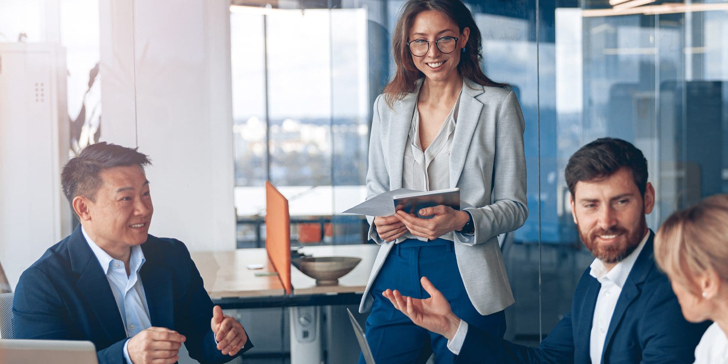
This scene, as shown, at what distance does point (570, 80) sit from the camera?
12.3 ft

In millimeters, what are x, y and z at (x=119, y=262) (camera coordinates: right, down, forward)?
(-653, 215, 1926)

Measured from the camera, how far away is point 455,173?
6.91 ft

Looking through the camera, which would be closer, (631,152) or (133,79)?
(631,152)

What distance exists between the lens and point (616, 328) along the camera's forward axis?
143 centimetres

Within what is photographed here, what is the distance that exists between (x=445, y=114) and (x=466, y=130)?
0.39 feet

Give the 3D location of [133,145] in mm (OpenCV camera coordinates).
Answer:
(-1013, -160, 3168)

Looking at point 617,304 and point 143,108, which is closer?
point 617,304

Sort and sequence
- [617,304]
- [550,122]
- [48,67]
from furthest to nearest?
[550,122] > [48,67] > [617,304]

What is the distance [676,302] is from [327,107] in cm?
241

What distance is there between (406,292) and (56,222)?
1859 millimetres

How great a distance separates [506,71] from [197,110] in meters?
1.57

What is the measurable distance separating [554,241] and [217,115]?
1.92 meters

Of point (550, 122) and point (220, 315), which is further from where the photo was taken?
point (550, 122)

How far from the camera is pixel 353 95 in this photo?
11.7 feet

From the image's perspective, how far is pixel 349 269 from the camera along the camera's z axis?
3121mm

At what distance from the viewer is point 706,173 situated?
374 cm

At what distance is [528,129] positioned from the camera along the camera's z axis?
3770mm

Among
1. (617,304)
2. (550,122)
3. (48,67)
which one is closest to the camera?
(617,304)

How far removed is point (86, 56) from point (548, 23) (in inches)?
88.9

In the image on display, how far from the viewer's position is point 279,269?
10.00 feet

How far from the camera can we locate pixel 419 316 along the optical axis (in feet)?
5.02

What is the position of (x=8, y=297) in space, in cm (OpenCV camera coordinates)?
(-101, 33, 207)
